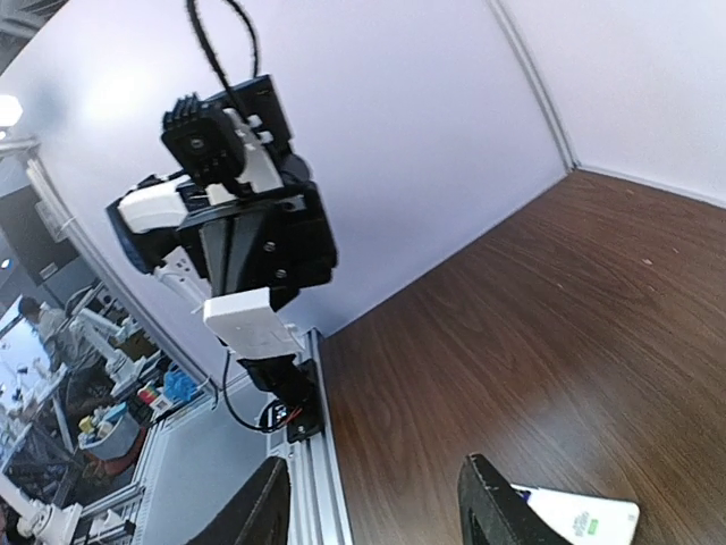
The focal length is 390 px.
Which is closer: the spot at pixel x=675, y=69, the spot at pixel x=390, y=226? Answer in a sentence. Between the spot at pixel x=675, y=69 and the spot at pixel x=390, y=226, the lens is nearest to the spot at pixel x=675, y=69.
Say how far the spot at pixel x=95, y=396 is from the spot at pixel x=395, y=83. Answer in a sentence. A straight line from the spot at pixel x=95, y=396 to the spot at pixel x=395, y=83 would be 366 centimeters long.
Estimate the camera's range to the spot at pixel x=396, y=305. Answer in a sentence. The camera sees the spot at pixel x=396, y=305 at a depth of 75 centimeters.
the spot at pixel x=395, y=83 further from lens than the spot at pixel x=329, y=311 Nope
Distance from camera: which is greater, the spot at pixel x=385, y=203 or the spot at pixel x=95, y=396? Answer in a sentence. In this photo, of the spot at pixel x=385, y=203 and the spot at pixel x=95, y=396, the more distant one is the spot at pixel x=95, y=396.
Estimate how far the spot at pixel x=396, y=305 lies from the spot at pixel x=675, y=69 in the physical scene. Answer in a sentence. Measured point to point, the spot at pixel x=675, y=69 and the spot at pixel x=396, y=305 are 66 centimeters apart.
